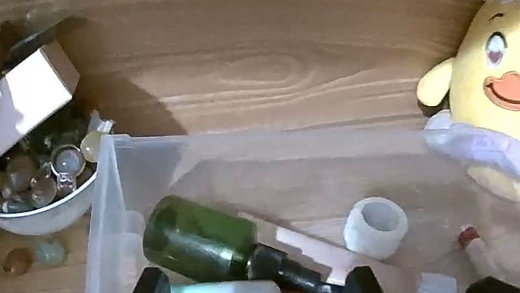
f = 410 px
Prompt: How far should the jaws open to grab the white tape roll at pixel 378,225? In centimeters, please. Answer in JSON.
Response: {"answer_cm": 3.9}

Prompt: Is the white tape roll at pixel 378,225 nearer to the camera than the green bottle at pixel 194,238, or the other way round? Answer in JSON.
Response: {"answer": "green bottle"}

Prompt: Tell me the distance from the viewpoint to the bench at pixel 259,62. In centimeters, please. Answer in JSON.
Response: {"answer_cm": 30.8}

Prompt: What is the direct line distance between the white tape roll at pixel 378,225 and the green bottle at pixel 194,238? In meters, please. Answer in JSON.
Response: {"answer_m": 0.126}

